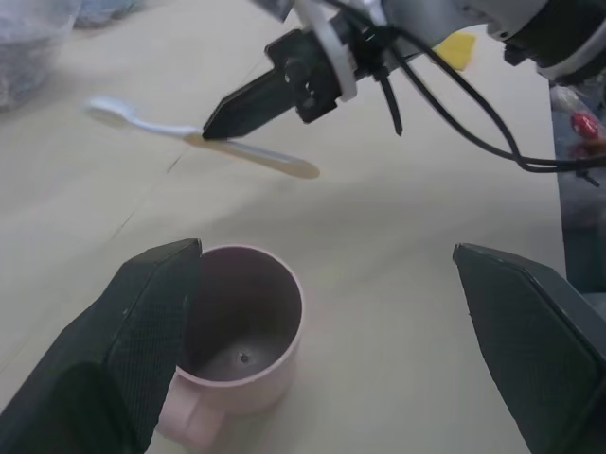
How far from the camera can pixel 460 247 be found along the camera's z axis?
97 millimetres

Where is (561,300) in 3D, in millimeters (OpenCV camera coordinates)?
(47, 13, 67)

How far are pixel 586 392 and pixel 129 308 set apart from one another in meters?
0.076

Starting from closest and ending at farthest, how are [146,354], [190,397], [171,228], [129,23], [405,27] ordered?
[146,354] → [190,397] → [405,27] → [171,228] → [129,23]

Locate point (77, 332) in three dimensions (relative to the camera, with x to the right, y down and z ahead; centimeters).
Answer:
(-3.7, 1.7, 6.1)

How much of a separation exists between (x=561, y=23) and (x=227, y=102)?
0.748 ft

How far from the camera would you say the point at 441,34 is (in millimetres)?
254

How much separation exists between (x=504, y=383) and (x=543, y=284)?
23mm

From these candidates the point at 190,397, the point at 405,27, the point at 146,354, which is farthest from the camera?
the point at 405,27

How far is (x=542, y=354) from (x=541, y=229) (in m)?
0.332

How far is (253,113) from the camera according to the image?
27.2 centimetres

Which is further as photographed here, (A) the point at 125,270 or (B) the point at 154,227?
(B) the point at 154,227

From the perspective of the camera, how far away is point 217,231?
0.341 meters

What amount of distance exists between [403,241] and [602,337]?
0.275 m

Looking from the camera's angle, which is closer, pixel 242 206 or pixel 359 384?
pixel 359 384

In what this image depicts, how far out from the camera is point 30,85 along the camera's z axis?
1.410 ft

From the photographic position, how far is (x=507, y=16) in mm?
241

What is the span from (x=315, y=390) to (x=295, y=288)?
9.1 cm

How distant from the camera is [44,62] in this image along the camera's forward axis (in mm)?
424

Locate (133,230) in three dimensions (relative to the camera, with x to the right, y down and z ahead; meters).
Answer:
(-0.158, 0.002, 0.346)

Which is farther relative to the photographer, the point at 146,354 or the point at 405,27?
the point at 405,27

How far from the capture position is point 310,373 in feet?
0.850

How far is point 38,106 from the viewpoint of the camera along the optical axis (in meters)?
0.474
